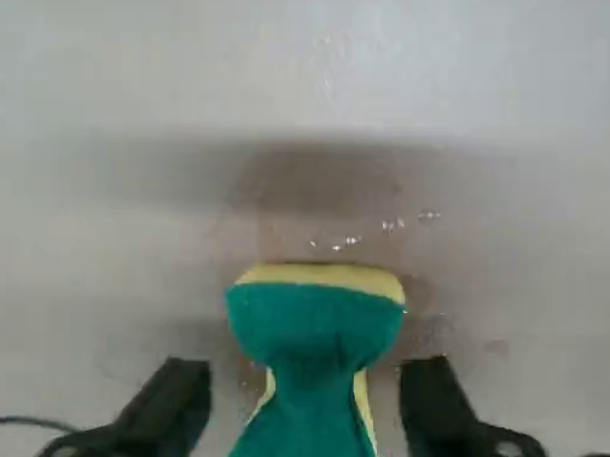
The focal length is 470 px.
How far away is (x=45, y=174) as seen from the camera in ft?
0.69

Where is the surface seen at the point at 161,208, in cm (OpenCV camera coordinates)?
(-6.2, -0.9, 20.7)

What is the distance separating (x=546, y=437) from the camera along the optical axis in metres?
0.21

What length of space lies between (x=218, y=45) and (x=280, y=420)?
0.15 meters

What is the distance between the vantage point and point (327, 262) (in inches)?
8.00

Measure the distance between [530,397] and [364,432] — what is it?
8.2 cm

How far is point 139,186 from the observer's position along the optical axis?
0.21m

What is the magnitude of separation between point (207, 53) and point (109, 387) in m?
0.16

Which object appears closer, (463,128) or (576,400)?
(463,128)

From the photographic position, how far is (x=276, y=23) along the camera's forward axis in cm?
18.3

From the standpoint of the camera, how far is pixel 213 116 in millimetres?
194

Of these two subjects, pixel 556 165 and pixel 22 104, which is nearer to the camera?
pixel 556 165

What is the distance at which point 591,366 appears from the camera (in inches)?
7.86

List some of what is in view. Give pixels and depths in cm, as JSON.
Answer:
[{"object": "sponge", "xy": [311, 409], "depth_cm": 18.2}]

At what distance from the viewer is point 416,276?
0.20m

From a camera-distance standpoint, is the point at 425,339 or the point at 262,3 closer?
the point at 262,3

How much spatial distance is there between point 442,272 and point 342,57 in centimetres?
9.8

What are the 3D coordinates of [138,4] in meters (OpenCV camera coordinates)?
(-0.066, -0.089, 0.188)
